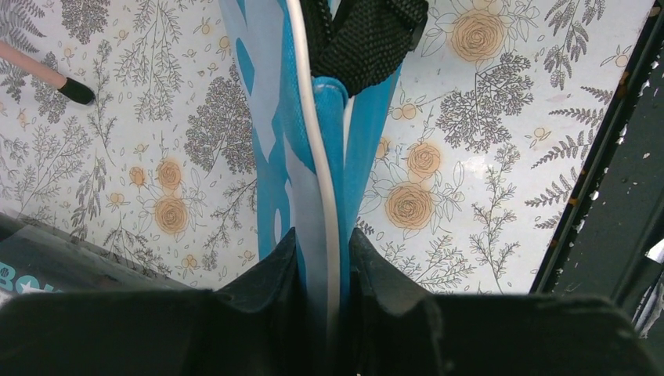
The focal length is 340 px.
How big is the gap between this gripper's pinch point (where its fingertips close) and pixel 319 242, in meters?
0.07

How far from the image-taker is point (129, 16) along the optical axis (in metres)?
0.34

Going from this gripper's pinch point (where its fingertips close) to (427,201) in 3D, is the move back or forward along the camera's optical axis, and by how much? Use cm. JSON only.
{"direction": "forward", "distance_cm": 13.5}

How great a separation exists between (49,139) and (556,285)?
52.4 cm

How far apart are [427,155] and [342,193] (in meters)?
0.22

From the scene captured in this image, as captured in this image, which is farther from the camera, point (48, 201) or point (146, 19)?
point (48, 201)

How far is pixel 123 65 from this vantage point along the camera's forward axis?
343mm

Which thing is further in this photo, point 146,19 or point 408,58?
point 146,19

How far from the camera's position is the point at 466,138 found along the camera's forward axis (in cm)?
27.4

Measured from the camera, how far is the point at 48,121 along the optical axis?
1.216ft

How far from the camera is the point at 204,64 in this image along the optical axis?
322 mm

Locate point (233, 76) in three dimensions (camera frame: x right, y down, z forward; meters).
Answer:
(-0.094, -0.109, 0.316)

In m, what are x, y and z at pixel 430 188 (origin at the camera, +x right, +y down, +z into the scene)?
(0.081, -0.003, 0.283)

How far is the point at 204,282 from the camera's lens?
0.34 metres

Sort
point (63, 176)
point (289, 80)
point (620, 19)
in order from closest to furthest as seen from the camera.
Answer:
point (289, 80)
point (620, 19)
point (63, 176)

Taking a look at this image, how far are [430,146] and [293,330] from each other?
23.2cm

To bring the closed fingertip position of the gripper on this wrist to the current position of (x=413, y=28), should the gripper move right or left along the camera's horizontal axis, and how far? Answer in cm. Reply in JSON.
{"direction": "right", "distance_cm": 2.3}

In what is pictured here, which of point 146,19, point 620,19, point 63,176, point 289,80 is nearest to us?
point 289,80

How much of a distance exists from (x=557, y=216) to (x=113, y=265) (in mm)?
411

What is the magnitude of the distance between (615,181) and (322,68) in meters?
0.28

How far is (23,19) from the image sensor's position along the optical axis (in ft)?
1.21

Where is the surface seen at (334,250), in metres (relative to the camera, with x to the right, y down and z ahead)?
(0.000, 0.014, 0.083)

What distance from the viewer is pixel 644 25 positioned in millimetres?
241

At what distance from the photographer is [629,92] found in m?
0.25

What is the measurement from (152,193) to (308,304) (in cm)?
31.6

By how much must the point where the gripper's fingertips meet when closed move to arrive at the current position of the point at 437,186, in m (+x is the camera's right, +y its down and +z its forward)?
(0.089, -0.023, 0.132)
